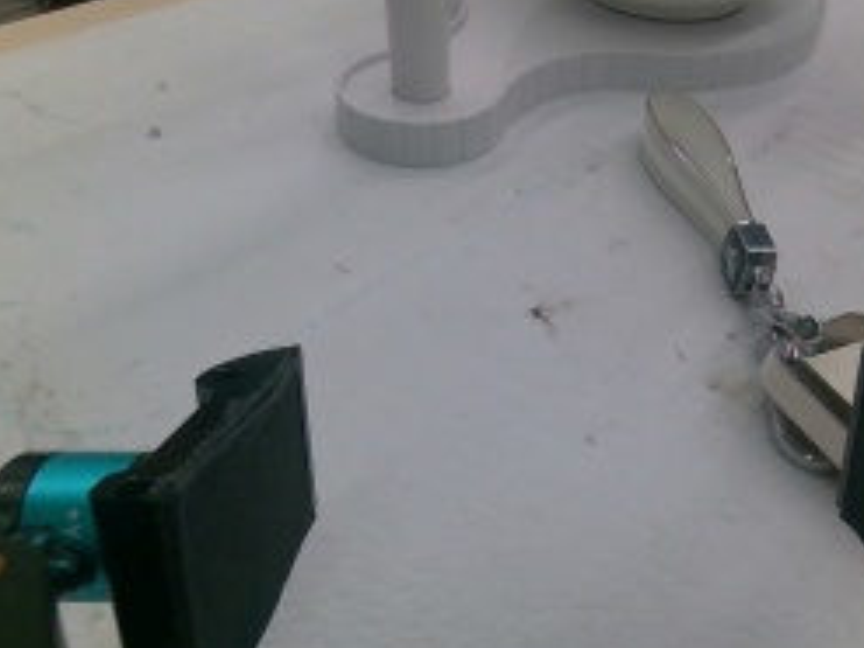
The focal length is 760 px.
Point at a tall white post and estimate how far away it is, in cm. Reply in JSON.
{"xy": [432, 29], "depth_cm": 24.1}
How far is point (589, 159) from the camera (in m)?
0.26
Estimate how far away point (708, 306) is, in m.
0.21
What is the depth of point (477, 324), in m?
0.20
